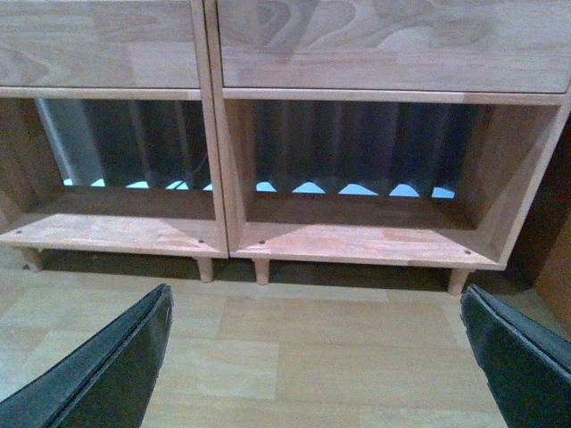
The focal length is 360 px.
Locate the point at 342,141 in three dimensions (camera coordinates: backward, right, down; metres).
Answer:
(-0.947, 0.151, -0.205)

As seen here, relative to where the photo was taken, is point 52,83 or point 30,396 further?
point 52,83

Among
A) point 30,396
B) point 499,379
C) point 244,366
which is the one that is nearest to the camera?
point 30,396

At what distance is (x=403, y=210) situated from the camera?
965 mm

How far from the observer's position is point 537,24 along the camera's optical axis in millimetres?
514

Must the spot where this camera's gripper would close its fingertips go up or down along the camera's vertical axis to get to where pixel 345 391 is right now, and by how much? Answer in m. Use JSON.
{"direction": "down", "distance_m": 0.293}

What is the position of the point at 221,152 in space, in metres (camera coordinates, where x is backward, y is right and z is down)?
(-0.682, -0.122, -0.125)

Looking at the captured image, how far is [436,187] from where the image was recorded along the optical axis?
99.2 centimetres

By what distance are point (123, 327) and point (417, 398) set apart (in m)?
0.679

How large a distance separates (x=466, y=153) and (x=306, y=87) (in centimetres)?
55.2

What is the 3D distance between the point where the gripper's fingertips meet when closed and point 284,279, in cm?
80.0

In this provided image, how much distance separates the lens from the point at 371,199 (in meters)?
1.014

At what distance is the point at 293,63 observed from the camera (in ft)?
1.875

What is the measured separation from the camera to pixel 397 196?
1.015m

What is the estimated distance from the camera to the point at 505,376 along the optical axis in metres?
0.084

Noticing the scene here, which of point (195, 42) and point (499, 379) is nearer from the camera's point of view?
point (499, 379)

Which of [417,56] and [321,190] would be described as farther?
[321,190]

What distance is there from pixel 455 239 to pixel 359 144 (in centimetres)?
34.1

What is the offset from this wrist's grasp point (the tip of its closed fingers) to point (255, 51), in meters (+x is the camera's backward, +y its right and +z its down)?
(-0.469, -0.056, -0.291)

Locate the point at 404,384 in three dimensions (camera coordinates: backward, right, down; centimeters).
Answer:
(-64.9, 21.9, 30.7)

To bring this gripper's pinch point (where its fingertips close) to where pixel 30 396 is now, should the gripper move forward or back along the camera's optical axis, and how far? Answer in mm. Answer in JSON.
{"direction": "back", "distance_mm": 38}

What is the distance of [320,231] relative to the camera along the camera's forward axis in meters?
0.897

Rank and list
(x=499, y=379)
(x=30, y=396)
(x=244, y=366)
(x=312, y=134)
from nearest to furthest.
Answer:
(x=30, y=396)
(x=499, y=379)
(x=244, y=366)
(x=312, y=134)

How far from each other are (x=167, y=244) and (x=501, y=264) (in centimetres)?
75.6

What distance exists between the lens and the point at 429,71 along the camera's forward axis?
55.6cm

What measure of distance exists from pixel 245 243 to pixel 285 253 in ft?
0.329

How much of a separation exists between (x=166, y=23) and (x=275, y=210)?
52.5cm
